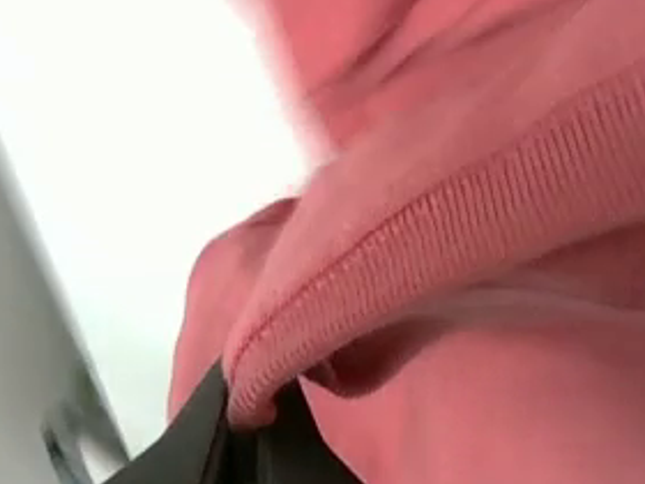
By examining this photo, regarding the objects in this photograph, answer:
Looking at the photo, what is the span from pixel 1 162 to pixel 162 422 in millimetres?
187

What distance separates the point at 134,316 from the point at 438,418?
0.269m

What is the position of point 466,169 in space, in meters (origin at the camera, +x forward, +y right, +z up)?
(0.108, 0.017, 0.009)

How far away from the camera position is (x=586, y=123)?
103mm

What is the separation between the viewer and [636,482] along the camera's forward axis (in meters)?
0.234

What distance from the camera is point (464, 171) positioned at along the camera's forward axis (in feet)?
0.353

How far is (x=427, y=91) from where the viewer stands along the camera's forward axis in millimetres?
239

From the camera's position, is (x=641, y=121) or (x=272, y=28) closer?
(x=641, y=121)

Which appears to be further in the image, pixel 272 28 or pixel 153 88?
pixel 153 88

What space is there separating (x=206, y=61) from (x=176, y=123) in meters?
0.045

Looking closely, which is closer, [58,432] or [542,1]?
[542,1]

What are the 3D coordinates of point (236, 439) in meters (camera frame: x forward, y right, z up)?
(0.109, -0.011, -0.024)

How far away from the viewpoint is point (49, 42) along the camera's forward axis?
0.422 meters

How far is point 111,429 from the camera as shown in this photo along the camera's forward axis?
2.172 feet

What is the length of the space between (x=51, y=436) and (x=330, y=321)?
0.664 metres

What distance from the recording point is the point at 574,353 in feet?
0.763

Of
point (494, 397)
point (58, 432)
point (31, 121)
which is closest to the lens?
point (494, 397)

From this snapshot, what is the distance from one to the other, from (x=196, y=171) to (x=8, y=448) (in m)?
0.432

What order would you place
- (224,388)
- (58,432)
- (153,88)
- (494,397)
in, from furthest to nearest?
(58,432), (153,88), (494,397), (224,388)

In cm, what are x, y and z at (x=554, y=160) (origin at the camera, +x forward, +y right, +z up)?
(10.4, 2.6, 0.9)

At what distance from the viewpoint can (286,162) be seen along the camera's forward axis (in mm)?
329

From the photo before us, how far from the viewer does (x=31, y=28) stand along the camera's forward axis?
429 millimetres

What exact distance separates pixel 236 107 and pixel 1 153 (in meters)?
0.258
